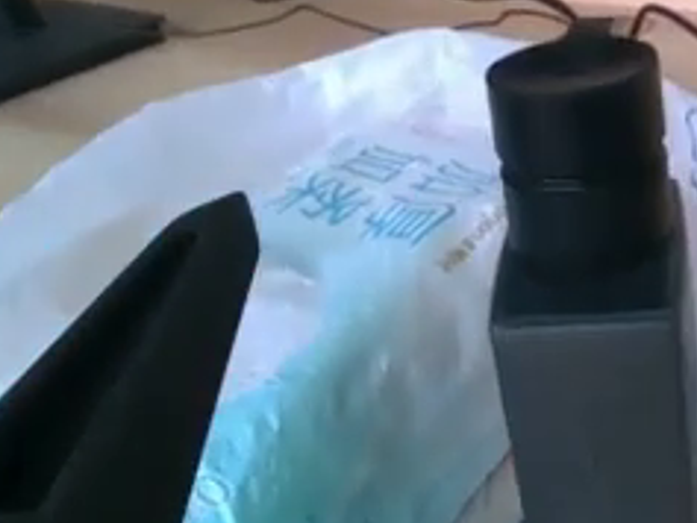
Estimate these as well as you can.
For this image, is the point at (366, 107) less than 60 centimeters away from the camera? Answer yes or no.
yes
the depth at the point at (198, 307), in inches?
4.4
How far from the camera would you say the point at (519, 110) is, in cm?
15.2
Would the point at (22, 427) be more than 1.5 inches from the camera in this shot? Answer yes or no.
yes
